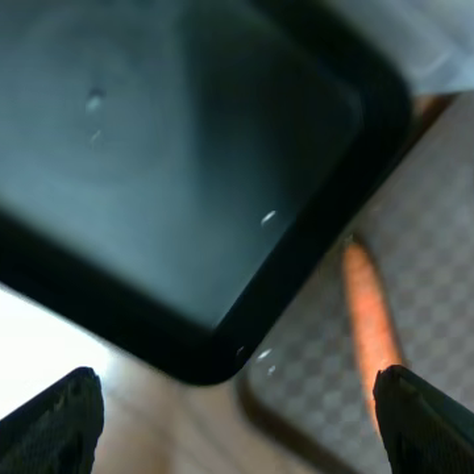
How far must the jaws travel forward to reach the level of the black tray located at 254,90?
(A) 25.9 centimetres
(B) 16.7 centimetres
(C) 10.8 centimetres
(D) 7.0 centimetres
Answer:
B
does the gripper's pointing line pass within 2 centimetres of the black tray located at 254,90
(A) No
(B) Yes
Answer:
A
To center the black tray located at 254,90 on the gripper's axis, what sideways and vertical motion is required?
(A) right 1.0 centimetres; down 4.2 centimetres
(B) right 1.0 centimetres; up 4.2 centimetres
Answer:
B
